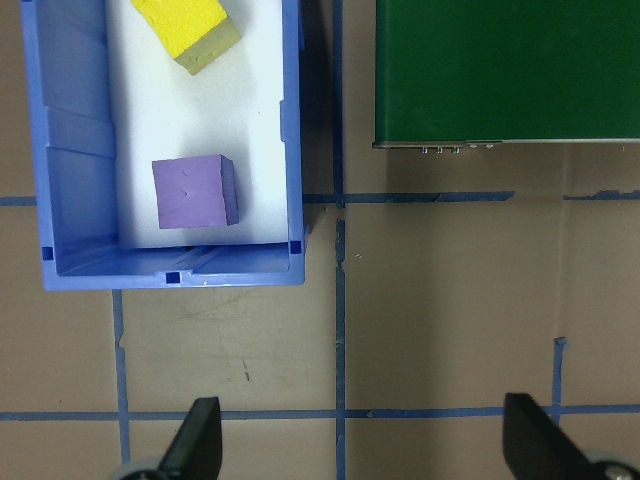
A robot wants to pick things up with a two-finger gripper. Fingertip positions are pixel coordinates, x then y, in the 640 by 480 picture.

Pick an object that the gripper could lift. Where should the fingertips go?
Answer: [[194, 147], [205, 235]]

